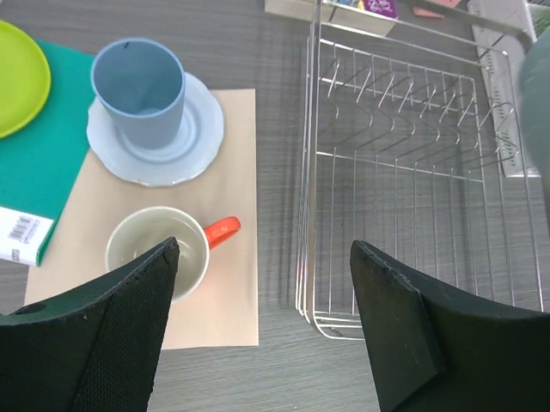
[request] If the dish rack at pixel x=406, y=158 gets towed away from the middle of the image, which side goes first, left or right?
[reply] Right.
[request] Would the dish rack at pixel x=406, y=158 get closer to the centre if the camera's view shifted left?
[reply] No.
